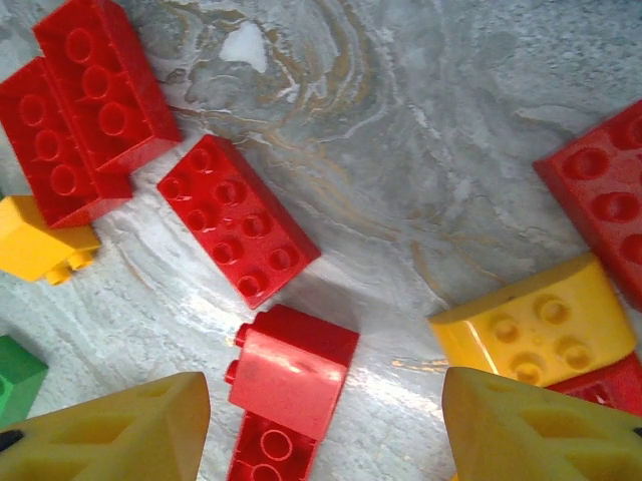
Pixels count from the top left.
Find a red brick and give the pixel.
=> (292,371)
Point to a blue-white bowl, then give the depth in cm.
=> I don't see a blue-white bowl.
